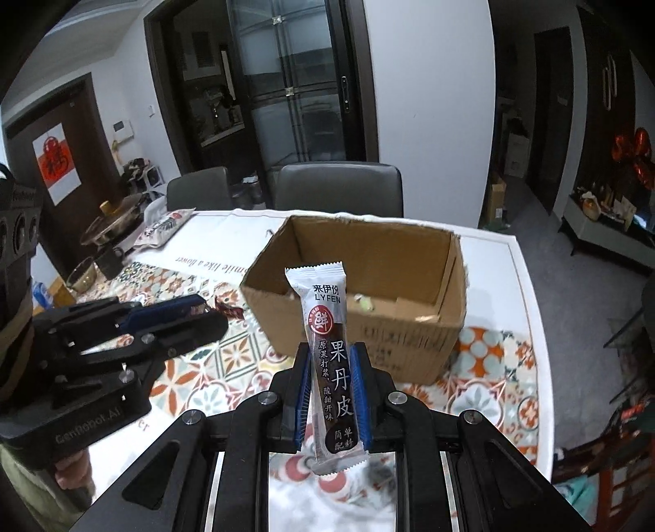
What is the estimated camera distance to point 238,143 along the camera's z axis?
2.155m

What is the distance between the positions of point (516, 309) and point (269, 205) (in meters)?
1.736

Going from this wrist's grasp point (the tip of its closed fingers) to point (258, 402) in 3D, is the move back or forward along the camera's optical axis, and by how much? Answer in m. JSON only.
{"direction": "back", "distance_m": 0.057}

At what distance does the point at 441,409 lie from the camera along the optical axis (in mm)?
277

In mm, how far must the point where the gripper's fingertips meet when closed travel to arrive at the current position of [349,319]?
105

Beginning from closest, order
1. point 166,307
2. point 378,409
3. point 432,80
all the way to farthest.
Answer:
point 378,409
point 166,307
point 432,80

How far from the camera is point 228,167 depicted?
6.954ft

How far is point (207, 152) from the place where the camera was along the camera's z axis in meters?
1.819

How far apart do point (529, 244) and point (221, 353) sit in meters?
2.158

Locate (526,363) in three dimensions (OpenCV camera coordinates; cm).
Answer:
(30.0, 12.6, 28.8)

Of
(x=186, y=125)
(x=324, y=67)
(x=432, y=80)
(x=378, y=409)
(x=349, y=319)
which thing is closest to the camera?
(x=378, y=409)

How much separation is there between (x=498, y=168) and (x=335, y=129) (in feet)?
8.509

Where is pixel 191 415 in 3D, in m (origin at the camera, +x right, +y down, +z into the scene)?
(-0.044, 0.042, 0.063)

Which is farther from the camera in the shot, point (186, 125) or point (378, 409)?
point (186, 125)

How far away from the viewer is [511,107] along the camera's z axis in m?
2.037

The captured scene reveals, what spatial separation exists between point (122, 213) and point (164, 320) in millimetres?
879

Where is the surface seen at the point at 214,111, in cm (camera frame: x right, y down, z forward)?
(-139.3, -202.6, 225.9)

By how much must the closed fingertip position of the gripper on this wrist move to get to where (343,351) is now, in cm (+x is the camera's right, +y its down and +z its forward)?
(0.4, -0.5, -1.9)

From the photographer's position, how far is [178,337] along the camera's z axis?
10.5 centimetres

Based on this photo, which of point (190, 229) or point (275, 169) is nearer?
point (190, 229)

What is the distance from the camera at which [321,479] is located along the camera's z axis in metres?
0.234

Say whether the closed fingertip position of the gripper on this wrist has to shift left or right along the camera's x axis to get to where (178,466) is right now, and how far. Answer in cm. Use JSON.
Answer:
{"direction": "left", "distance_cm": 4.1}

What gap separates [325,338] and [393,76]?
1.279m

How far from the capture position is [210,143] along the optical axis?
5.954 ft

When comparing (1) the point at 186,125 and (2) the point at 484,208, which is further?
(1) the point at 186,125

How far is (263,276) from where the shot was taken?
1.004ft

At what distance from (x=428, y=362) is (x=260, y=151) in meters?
1.692
